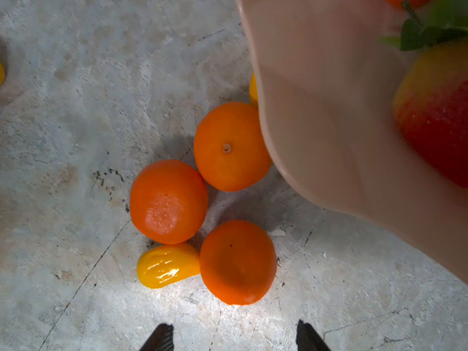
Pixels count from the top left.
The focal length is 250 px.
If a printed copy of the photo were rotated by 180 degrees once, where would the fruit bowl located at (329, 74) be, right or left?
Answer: Left.
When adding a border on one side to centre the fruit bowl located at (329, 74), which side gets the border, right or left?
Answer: Right.
